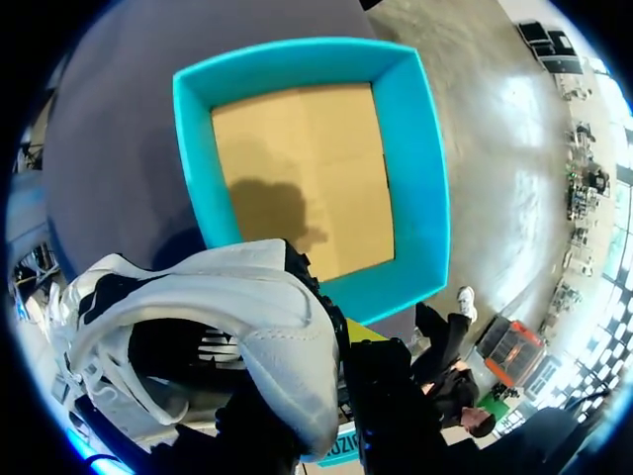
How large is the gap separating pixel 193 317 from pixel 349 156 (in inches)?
12.88

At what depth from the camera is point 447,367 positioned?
35.25 inches

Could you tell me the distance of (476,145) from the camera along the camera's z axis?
1.335 m

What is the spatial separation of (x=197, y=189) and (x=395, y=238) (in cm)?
34.5

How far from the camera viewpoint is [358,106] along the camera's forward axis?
0.302m

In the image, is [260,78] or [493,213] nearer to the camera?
[260,78]

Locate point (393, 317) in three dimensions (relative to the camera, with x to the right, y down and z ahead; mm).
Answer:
(155, 184, 480)

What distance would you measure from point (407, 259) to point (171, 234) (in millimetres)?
436

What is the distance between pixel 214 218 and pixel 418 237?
0.304 m

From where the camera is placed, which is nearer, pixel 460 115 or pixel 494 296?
pixel 460 115

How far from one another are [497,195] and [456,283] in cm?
102.0

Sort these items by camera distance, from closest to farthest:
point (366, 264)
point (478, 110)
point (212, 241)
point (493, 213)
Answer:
point (212, 241) < point (366, 264) < point (478, 110) < point (493, 213)

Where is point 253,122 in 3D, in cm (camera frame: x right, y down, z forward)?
(-12.1, -19.1, 27.2)

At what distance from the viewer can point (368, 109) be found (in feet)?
1.009

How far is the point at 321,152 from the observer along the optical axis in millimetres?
316

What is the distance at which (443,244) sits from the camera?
276 millimetres

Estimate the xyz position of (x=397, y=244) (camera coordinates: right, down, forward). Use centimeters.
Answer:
(13.0, 0.3, 39.5)

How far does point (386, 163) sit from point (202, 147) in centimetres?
29.7

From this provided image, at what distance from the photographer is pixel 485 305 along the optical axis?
213.0 centimetres

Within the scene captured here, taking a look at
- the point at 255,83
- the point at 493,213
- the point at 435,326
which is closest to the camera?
the point at 255,83

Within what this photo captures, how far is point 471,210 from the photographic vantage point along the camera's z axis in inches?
59.35

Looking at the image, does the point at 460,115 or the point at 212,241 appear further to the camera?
the point at 460,115

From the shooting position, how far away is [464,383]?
0.980 meters
